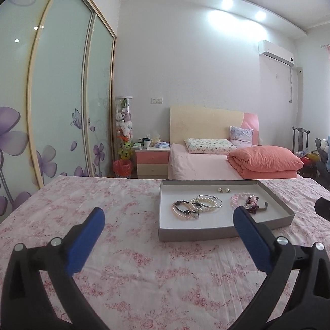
Q1. Is the pink floral cloth at (132, 266) at a shallower depth than the orange quilt at (264, 162)? True or false?
A1. True.

Q2. Need depth of the pink nightstand at (151, 162) from the camera.
A2. 2.09 m.

Q3. How far away from the viewer does the point at (169, 83) sit?
A3. 2.09 m.

Q4. Along the viewing direction, how far away is the grey tray at (195, 233)?
A4. 0.26 m.

